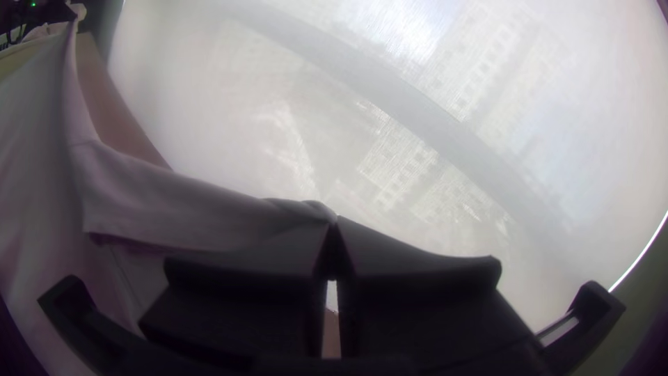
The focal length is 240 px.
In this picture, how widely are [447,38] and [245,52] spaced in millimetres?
361

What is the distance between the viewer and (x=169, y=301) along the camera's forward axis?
0.106ft

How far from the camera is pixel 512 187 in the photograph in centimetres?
31.5

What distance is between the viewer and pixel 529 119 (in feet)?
0.93

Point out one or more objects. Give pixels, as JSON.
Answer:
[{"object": "t-shirt", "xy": [174, 205]}]

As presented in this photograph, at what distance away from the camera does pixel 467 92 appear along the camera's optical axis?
1.050 ft

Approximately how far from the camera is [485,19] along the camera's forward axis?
270 millimetres

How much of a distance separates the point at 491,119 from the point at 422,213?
0.19 metres

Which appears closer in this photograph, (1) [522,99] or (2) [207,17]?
(1) [522,99]

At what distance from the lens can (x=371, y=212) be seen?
367 millimetres

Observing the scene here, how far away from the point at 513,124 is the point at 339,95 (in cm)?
28.9

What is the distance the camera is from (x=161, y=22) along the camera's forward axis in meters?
0.45

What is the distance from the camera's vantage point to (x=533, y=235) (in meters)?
0.29

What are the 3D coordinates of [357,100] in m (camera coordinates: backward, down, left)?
(-0.372, -0.094, -0.036)

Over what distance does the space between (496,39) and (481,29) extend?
1.09 inches

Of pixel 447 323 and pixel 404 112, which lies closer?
pixel 447 323

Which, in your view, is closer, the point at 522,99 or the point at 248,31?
the point at 522,99

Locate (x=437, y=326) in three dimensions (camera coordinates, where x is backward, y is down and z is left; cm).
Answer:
(-3.2, 3.0, -1.8)
